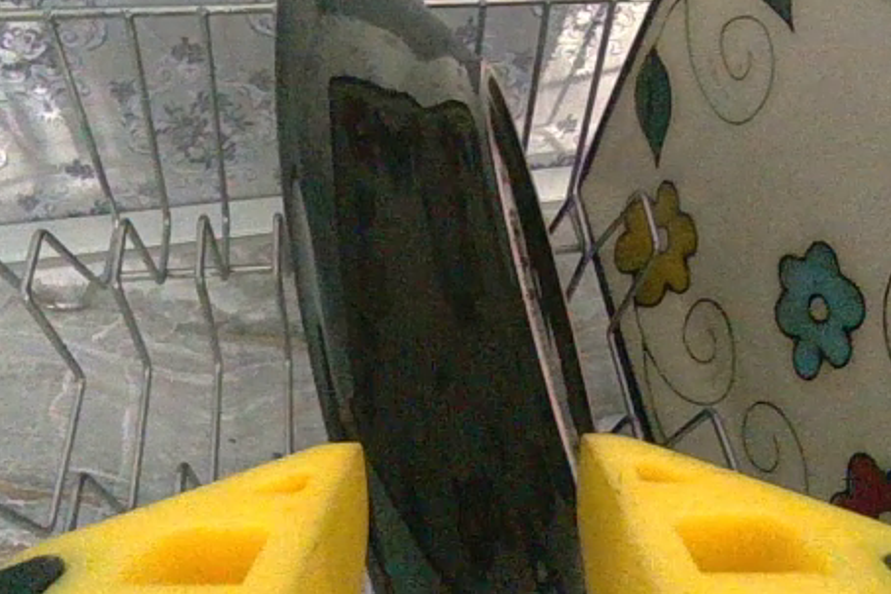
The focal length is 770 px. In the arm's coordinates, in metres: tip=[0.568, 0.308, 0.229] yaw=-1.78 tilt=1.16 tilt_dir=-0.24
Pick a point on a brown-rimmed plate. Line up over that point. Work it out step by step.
Brown-rimmed plate: pixel (424, 363)
Spot straight below the gripper: (464, 541)
Error right in the picture ≈ -0.007 m
Error up in the picture ≈ 0.021 m
Picture right, in the arm's axes = (cos(yaw), sin(yaw)) = (cos(-1.78), sin(-1.78)) = (-0.208, -0.978)
Picture up, in the arm's axes = (-sin(yaw), cos(yaw)) = (0.978, -0.208)
Move = error right × picture right + error up × picture up = -0.007 × (-0.208, -0.978) + 0.021 × (0.978, -0.208) = (0.022, 0.002) m
New position = tip + move = (0.568, 0.308) + (0.022, 0.002) = (0.590, 0.310) m
Distance to move = √(0.022² + 0.002²) = 0.022 m
Lined up already (within 0.02 m)? 0.022 ≥ 0.02, so no
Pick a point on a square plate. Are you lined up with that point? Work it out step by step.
Square plate: pixel (876, 206)
Spot straight below the gripper: (464, 541)
Error right in the picture ≈ 0.105 m
Error up in the picture ≈ 0.086 m
Picture right, in the arm's axes = (cos(yaw), sin(yaw)) = (cos(-1.78), sin(-1.78)) = (-0.208, -0.978)
Picture up, in the arm's axes = (-sin(yaw), cos(yaw)) = (0.978, -0.208)
Move = error right × picture right + error up × picture up = 0.105 × (-0.208, -0.978) + 0.086 × (0.978, -0.208) = (0.062, -0.121) m
New position = tip + move = (0.568, 0.308) + (0.062, -0.121) = (0.630, 0.187) m
Distance to move = √(0.062² + (-0.121)²) = 0.136 m
Lined up (within 0.02 m)? 0.136 ≥ 0.02, so no
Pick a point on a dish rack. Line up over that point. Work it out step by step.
Dish rack: pixel (130, 30)
Spot straight below the gripper: (464, 541)
Error right in the picture ≈ -0.115 m
Error up in the picture ≈ 0.189 m
Picture right, in the arm's axes = (cos(yaw), sin(yaw)) = (cos(-1.78), sin(-1.78)) = (-0.208, -0.978)
Picture up, in the arm's axes = (-sin(yaw), cos(yaw)) = (0.978, -0.208)
Move = error right × picture right + error up × picture up = -0.115 × (-0.208, -0.978) + 0.189 × (0.978, -0.208) = (0.209, 0.073) m
New position = tip + move = (0.568, 0.308) + (0.209, 0.073) = (0.777, 0.381) m
Distance to move = √(0.209² + 0.073²) = 0.221 m
Lined up already (within 0.02 m)? 0.221 ≥ 0.02, so no
